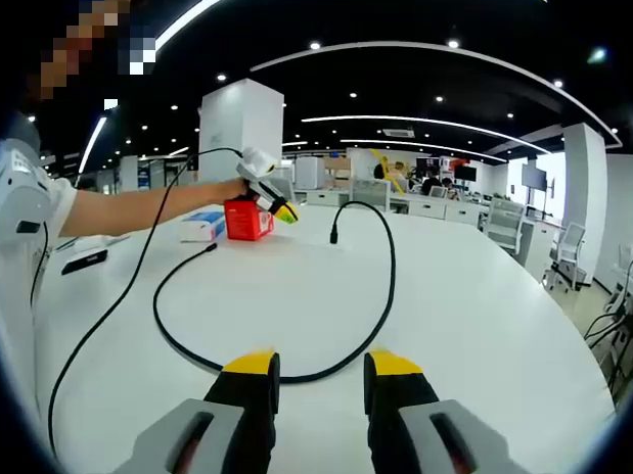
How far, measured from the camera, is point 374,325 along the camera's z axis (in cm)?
21.5

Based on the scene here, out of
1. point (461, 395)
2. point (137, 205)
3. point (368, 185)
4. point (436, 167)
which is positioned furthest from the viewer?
point (436, 167)

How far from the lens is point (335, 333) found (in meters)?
0.20

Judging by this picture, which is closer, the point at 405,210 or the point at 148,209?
the point at 148,209

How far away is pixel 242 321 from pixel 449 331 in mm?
232

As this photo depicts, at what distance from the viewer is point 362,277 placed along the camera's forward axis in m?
0.33

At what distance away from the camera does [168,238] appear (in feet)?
1.72

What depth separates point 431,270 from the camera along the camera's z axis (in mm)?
355

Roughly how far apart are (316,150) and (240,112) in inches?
123.72

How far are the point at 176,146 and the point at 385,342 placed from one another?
263.09 inches

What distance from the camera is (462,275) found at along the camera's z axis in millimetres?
329

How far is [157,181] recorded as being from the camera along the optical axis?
526.8 centimetres

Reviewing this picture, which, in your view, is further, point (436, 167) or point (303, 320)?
point (436, 167)

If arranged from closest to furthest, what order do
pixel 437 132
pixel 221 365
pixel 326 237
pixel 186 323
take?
pixel 221 365
pixel 186 323
pixel 326 237
pixel 437 132

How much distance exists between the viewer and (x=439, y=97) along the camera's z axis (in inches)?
115.59

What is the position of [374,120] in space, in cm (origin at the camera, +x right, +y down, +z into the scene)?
(147.0, -300.7, 479.7)

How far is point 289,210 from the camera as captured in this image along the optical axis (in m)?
0.50

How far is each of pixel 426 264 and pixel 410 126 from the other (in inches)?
221.78

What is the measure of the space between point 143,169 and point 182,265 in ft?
23.59

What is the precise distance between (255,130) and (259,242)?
3.11 m

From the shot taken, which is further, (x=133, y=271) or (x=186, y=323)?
(x=133, y=271)

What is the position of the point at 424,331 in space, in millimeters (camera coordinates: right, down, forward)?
(118, 102, 197)

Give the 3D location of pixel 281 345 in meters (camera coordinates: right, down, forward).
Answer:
(-0.033, 0.103, 0.184)
